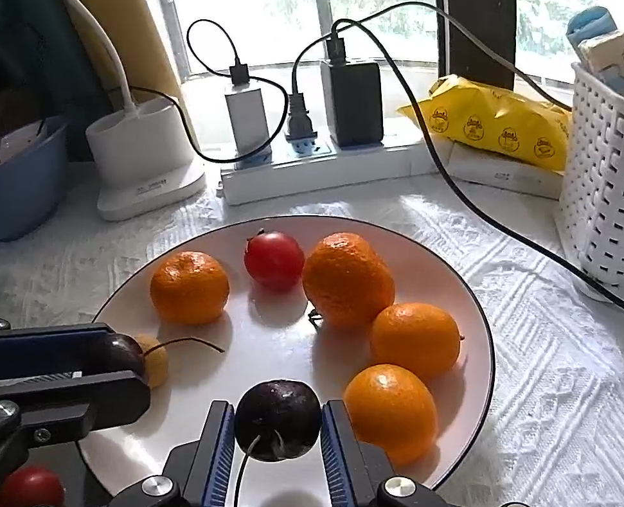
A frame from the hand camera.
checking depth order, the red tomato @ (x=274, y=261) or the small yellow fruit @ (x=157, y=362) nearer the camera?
The small yellow fruit
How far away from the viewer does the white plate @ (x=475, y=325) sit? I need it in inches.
5.9 inches
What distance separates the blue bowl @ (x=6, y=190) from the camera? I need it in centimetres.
26.8 centimetres
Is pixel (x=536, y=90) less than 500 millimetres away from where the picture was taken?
Yes
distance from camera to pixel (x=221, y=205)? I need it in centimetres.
30.6 centimetres
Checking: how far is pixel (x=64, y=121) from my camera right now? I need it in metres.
0.321 metres
